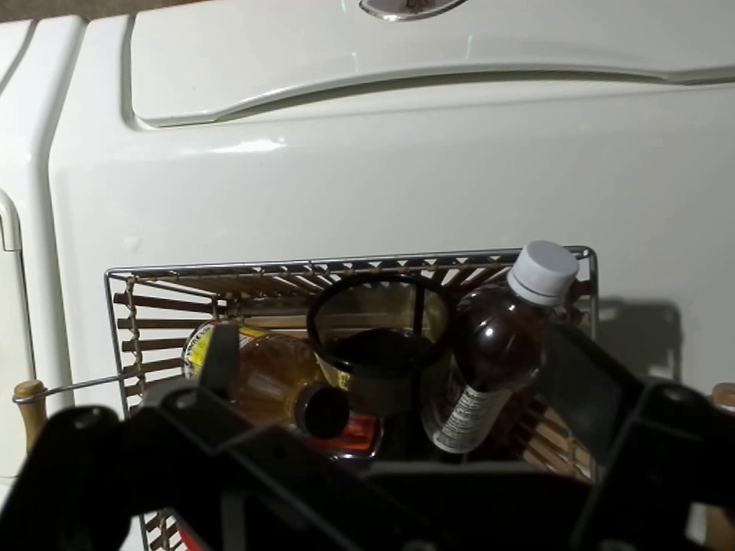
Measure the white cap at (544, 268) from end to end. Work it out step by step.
Actual size ≈ 3.4 cm
Opposite edges: (527, 300), (558, 245)
Size in the image = √((558 - 527)² + (300 - 245)²) = 63 px
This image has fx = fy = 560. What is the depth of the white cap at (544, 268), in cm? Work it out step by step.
Depth = focal length × actual size / size in the image = 560 × 3.4 / 63 = 30.2 cm
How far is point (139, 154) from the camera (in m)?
0.516
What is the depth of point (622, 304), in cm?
39.9
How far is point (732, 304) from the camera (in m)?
0.375
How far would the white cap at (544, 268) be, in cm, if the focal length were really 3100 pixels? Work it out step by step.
Depth = focal length × actual size / size in the image = 3100 × 3.4 / 63 = 167.3 cm
